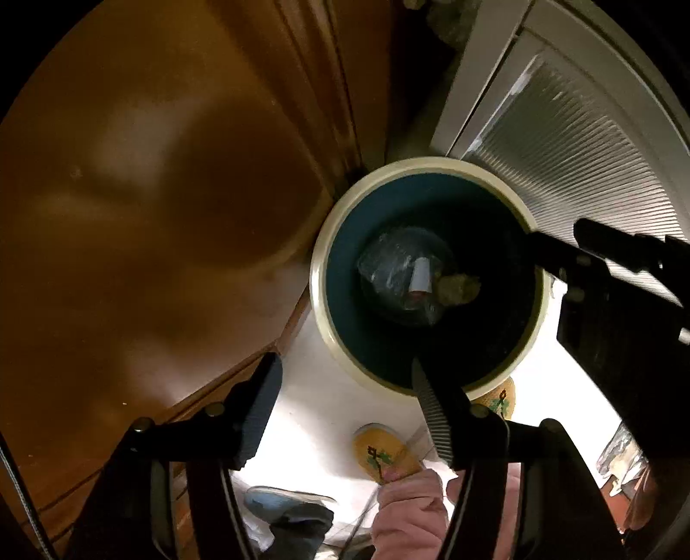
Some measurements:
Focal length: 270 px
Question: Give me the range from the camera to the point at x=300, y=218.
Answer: ~187 mm

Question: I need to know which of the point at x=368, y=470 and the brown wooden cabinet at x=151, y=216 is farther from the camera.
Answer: the point at x=368, y=470

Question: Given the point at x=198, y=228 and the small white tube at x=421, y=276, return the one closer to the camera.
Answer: the point at x=198, y=228

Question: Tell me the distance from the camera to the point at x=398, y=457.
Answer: ~442 mm

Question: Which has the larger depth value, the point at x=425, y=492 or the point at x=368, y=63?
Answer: the point at x=425, y=492

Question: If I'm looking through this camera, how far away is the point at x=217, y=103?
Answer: ~61 mm

